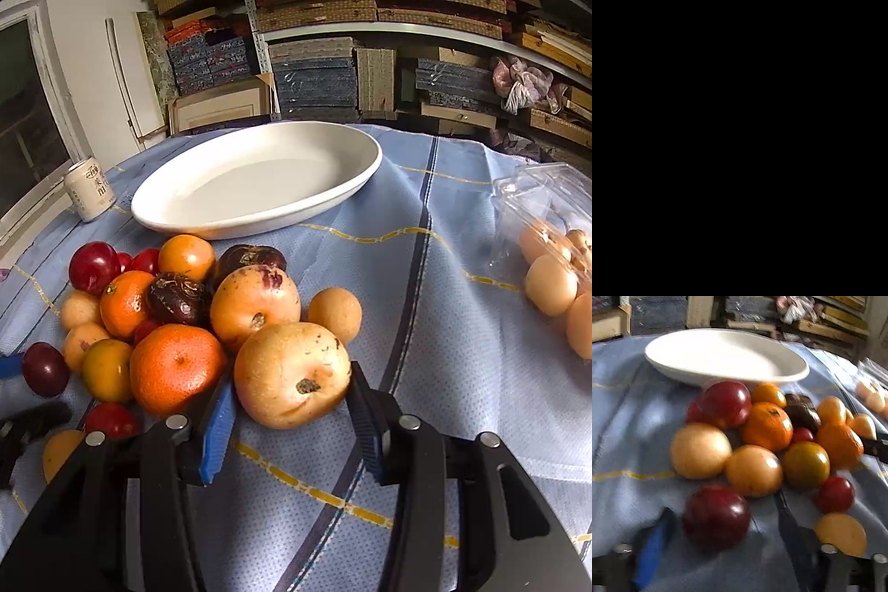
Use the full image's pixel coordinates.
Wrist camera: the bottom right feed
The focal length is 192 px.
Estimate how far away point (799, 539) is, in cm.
8.5
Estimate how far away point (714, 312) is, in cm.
107.9
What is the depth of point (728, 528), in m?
0.10
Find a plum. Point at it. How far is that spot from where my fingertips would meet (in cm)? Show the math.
Where the fingertips would meet: at (727, 510), depth ~ 13.1 cm
Plum: at (715, 517), depth ~ 9.9 cm
Ahead = object depth - fingertip depth = 9.9 - 13.1 = -3.2 cm
Right of the fingertips ~ -0.6 cm
Down from the fingertips ~ -0.5 cm
Total distance = sqrt(ahead**2 + right**2 + down**2) = sqrt((-3.2)**2 + (-0.6)**2 + (-0.5)**2) = 3.3 cm
